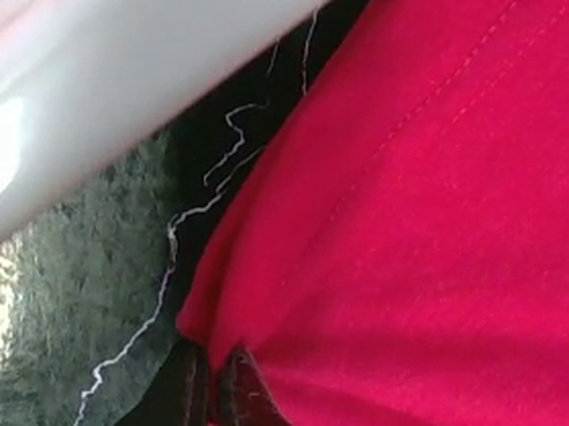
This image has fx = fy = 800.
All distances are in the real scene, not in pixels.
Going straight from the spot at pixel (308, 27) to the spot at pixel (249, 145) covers 2.2 cm.
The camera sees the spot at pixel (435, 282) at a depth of 14.3 cm.
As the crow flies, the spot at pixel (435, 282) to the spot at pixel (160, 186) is 5.1 cm.
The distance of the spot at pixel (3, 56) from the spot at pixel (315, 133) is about 7.6 cm.
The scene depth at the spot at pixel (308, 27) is 13.1 cm.
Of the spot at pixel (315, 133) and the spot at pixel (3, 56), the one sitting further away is the spot at pixel (315, 133).
